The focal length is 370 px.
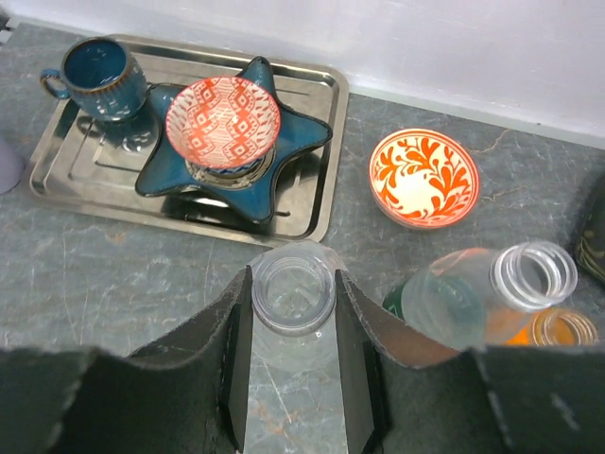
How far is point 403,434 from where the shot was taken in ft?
0.197

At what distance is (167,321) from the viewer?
37.0 centimetres

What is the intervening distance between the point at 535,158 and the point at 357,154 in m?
0.227

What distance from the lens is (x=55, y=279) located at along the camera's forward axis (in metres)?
0.380

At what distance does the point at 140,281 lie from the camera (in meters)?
0.383

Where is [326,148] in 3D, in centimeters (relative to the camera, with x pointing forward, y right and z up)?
(44.6, 3.1, 9.6)

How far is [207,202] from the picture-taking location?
1.359 ft

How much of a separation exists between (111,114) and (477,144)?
451 millimetres

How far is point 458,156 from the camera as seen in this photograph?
15.57 inches

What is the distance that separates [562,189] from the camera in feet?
1.467

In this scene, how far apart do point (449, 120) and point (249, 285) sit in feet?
1.436

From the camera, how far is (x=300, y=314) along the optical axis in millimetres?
153

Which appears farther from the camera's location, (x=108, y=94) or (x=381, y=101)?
(x=381, y=101)

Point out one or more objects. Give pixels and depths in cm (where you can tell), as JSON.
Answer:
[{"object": "uncapped clear bottle", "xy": [293, 305]}, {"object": "tray", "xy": [308, 95], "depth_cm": 47.9}]

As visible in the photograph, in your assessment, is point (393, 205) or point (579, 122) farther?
point (579, 122)

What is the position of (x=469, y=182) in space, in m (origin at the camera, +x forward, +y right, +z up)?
(0.386, 0.177, 0.048)

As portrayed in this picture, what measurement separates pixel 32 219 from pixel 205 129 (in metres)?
0.215

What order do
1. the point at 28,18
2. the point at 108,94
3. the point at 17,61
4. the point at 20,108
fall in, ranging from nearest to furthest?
the point at 108,94 < the point at 20,108 < the point at 17,61 < the point at 28,18
